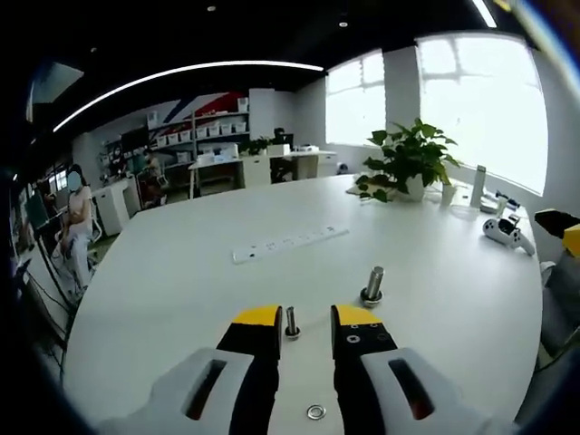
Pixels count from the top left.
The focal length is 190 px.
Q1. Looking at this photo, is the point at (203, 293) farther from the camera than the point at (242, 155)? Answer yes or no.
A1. no

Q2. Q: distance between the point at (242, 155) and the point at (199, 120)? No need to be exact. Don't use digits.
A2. two hundred twenty-two centimetres

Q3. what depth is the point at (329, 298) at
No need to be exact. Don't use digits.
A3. twenty-eight centimetres

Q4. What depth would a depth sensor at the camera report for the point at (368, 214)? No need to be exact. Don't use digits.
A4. fifty-eight centimetres

